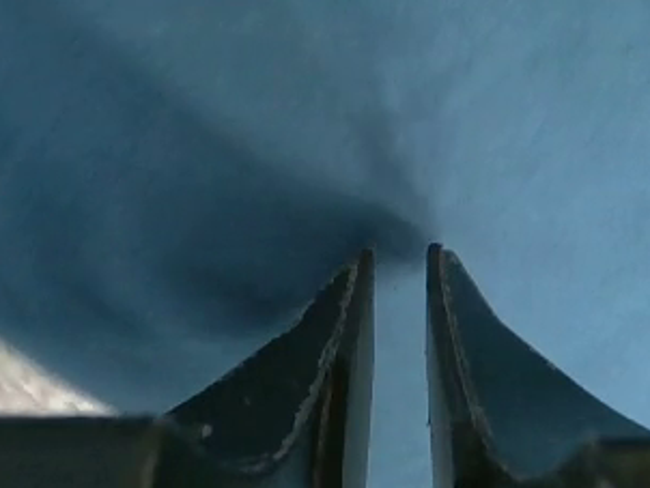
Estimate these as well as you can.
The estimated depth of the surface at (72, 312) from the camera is 14cm.
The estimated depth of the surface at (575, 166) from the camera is 16cm.
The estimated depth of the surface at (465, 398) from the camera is 8cm.
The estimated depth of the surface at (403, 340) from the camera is 17cm.
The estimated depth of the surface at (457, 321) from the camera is 11cm.
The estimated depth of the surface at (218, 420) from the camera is 8cm.
